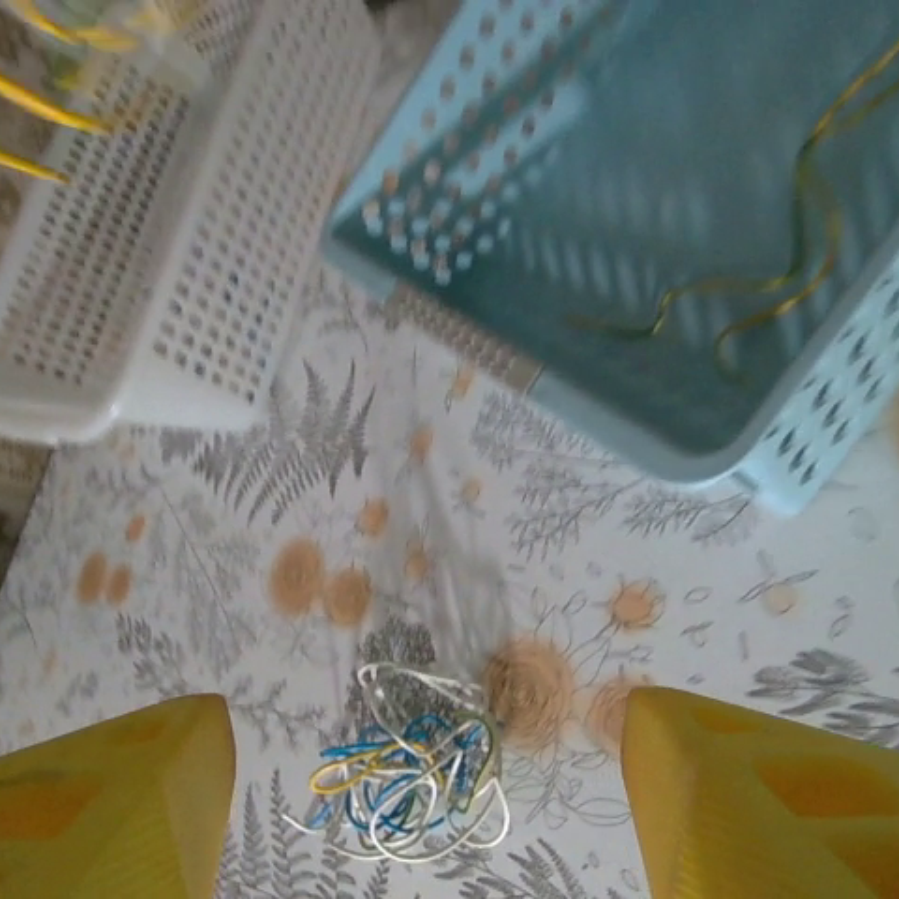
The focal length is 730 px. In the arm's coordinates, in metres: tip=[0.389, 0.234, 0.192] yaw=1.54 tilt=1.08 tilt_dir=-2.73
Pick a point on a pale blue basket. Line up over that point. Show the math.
Pale blue basket: pixel (583, 158)
Where the gripper would land: (794, 775)
Offset right in the image ≈ -0.026 m
Offset up in the image ≈ 0.262 m
Image right, in the arm's axes = (cos(yaw), sin(yaw)) = (cos(1.54), sin(1.54)) = (0.031, 1.000)
Image up, in the arm's axes = (-sin(yaw), cos(yaw)) = (-1.000, 0.031)
Move = offset right × image right + offset up × image up = -0.026 × (0.031, 1.000) + 0.262 × (-1.000, 0.031) = (-0.263, -0.018) m
Target = tip + move = (0.389, 0.234) + (-0.263, -0.018) = (0.126, 0.216) m
Length of the move = √((-0.263)² + (-0.018)²) = 0.264 m
Lined up already (within 0.02 m)? 0.264 ≥ 0.02, so no
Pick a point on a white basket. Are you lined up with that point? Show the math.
White basket: pixel (195, 253)
Where the gripper would land: (794, 775)
Offset right in the image ≈ -0.195 m
Offset up in the image ≈ 0.243 m
Image right, in the arm's axes = (cos(yaw), sin(yaw)) = (cos(1.54), sin(1.54)) = (0.031, 1.000)
Image up, in the arm's axes = (-sin(yaw), cos(yaw)) = (-1.000, 0.031)
Move = offset right × image right + offset up × image up = -0.195 × (0.031, 1.000) + 0.243 × (-1.000, 0.031) = (-0.249, -0.187) m
Target = tip + move = (0.389, 0.234) + (-0.249, -0.187) = (0.140, 0.047) m
Length of the move = √((-0.249)² + (-0.187)²) = 0.311 m
Lined up (within 0.02 m)? 0.311 ≥ 0.02, so no
